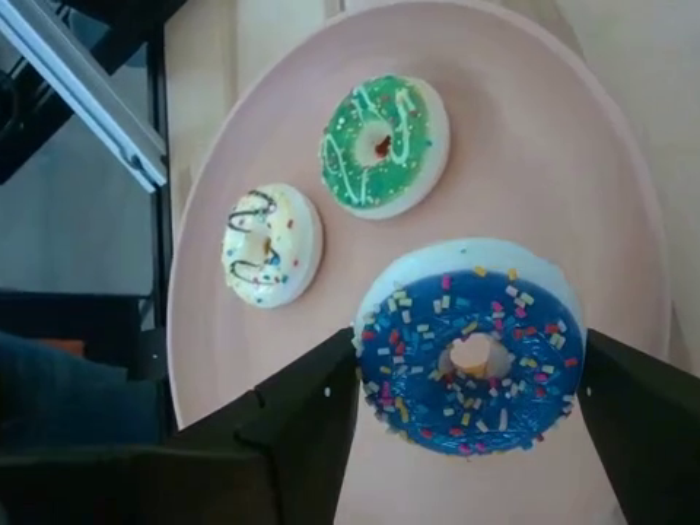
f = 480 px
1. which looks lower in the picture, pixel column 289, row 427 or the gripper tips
Pixel column 289, row 427.
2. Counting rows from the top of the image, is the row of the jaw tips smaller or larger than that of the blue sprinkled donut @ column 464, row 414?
Smaller.
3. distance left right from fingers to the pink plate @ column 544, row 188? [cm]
Right: 2.3 cm.
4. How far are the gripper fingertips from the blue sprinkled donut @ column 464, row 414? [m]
Approx. 0.018 m.
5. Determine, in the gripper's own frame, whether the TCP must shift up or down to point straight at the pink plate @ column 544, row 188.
Up.
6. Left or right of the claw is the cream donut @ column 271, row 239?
Left.
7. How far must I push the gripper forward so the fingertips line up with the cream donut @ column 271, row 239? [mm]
Approx. 73 mm.
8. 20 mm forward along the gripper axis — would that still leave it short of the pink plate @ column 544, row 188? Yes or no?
Yes.
